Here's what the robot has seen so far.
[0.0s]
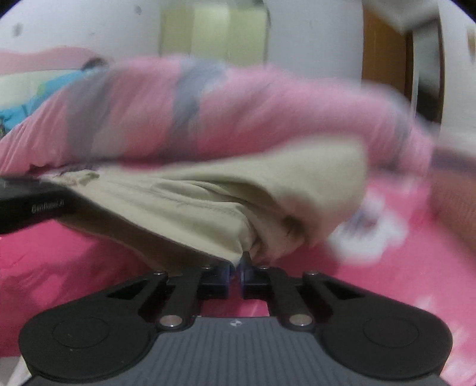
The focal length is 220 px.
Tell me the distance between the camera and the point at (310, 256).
Around 0.237 meters.
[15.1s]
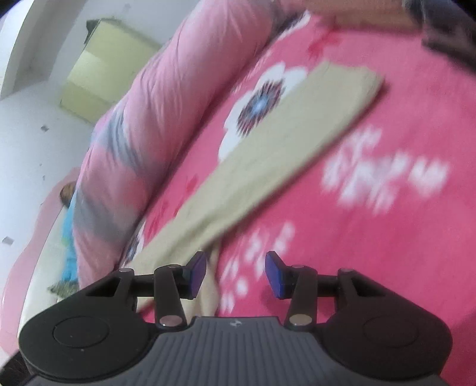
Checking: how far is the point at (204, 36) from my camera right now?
Around 0.449 meters.
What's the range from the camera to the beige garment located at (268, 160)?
Around 0.272 meters.
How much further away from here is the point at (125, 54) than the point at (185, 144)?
Around 0.840 meters.
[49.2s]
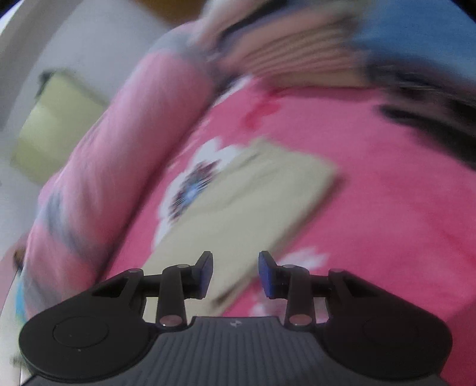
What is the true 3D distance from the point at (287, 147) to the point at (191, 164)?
Around 0.243 meters.
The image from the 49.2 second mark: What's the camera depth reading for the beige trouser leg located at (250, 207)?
Around 0.241 meters.
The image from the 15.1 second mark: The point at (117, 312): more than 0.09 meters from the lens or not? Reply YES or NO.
NO.
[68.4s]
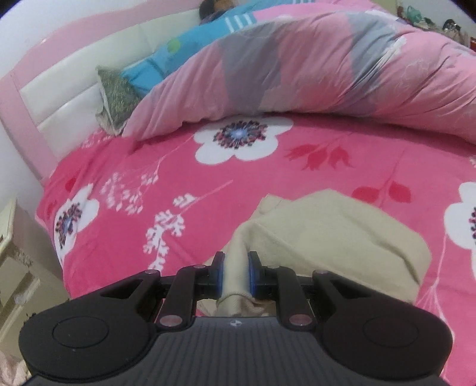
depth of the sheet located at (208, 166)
Around 0.454 meters.
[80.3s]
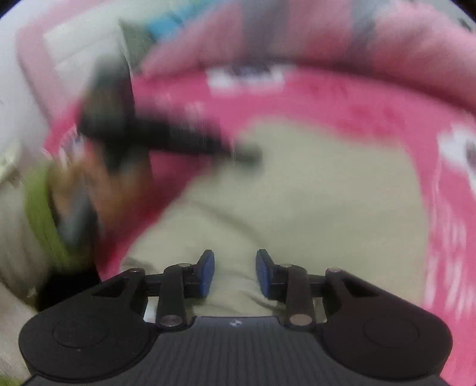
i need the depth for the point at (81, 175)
Around 0.166 meters.
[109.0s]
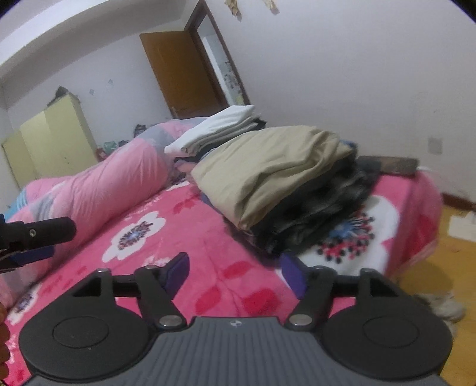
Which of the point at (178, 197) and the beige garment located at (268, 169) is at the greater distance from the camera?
The point at (178, 197).
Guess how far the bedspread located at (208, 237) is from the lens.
Around 0.456 meters.
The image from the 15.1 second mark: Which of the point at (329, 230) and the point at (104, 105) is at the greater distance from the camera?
The point at (104, 105).
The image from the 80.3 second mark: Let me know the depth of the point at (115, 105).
Around 0.149 meters.
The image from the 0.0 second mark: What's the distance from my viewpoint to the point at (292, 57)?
Around 1.784 meters.
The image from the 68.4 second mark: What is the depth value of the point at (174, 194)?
Around 0.411 meters.
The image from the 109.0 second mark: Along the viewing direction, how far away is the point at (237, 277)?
Around 0.303 meters.
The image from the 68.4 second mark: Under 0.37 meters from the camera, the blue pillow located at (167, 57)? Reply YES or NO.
NO.
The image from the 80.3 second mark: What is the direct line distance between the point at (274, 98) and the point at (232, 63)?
Around 0.254 meters.
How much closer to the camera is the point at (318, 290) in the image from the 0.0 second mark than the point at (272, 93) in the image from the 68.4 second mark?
0.368 meters.
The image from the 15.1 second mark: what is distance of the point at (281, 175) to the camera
Around 0.239 meters.
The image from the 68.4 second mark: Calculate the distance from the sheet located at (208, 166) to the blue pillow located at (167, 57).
Around 0.386 meters.
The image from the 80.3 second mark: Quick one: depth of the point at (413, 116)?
Around 0.320 meters.
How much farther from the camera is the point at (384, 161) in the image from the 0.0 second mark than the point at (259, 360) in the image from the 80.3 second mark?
0.466 meters.
